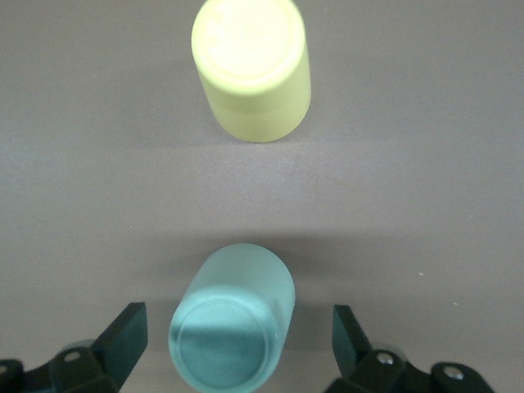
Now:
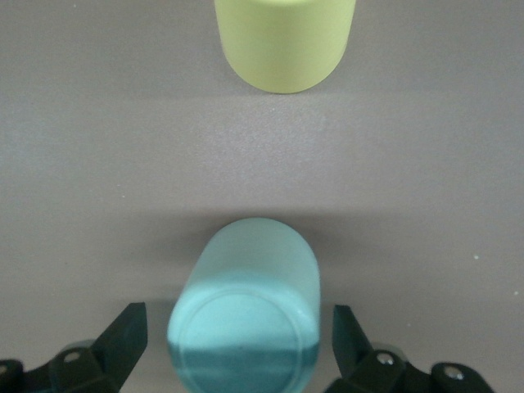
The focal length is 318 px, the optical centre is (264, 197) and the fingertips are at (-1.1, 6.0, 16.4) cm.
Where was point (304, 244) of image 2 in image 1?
[280, 263]
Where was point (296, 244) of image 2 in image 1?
[271, 264]
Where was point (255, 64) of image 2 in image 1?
[234, 123]
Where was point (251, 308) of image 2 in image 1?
[229, 314]
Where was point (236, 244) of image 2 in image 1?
[221, 266]
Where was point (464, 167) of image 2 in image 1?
[408, 199]
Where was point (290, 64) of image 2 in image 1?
[260, 124]
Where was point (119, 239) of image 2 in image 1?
[127, 261]
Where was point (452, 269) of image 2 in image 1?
[402, 284]
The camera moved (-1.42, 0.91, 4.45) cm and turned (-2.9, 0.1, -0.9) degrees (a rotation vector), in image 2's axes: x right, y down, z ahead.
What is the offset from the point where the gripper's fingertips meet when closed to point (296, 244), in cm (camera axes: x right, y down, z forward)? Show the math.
In image 1: (271, 264)
Lens distortion: small
Without the rotation = (271, 264) rotated by (2.9, -0.1, 0.9) degrees = (269, 247)
Disparity in x = 269 - 296 = -27 px
Pixels from centre = 269 - 264 = 5 px
Depth = (focal length · move right - pixels from centre · move ahead) / disparity = (318 · (-1.42) - 5 · 4.45) / (-27) = (-451.56 - 22.25) / (-27) = -473.81 / (-27) = 17.5 cm
Right of the camera = (x - centre x) · depth / focal length = (296 - 264) · 17.5 / 318 = 1.8 cm
Down from the camera = (y - centre y) · depth / focal length = (244 - 197) · 17.5 / 318 = 2.6 cm
From the fingertips = (right, down, depth) - fingertips = (1.8, 2.6, 17.5) - (-1.1, 6.0, 16.4) = (2.9, -3.4, 1.1) cm
Would closing now pinch that exact spot? no
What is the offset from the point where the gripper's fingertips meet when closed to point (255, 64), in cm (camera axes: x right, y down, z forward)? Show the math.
In image 1: (234, 123)
Lens distortion: small
Without the rotation = (234, 123) rotated by (2.9, -0.1, 0.9) degrees = (234, 105)
Disparity in y = 105 - 64 = 41 px
Pixels from centre = 105 - 197 = -92 px
Depth = (focal length · move down - pixels from centre · move ahead) / disparity = (318 · 0.91 - (-92) · 4.45) / 41 = (289.38 - (-409.4)) / 41 = 698.78 / 41 = 17.0 cm
Right of the camera = (x - centre x) · depth / focal length = (255 - 264) · 17.0 / 318 = -0.5 cm
Down from the camera = (y - centre y) · depth / focal length = (64 - 197) · 17.0 / 318 = -7.1 cm
From the fingertips = (right, down, depth) - fingertips = (-0.5, -7.1, 17.0) - (-1.1, 6.0, 16.4) = (0.6, -13.1, 0.6) cm
Would closing now pinch that exact spot? no
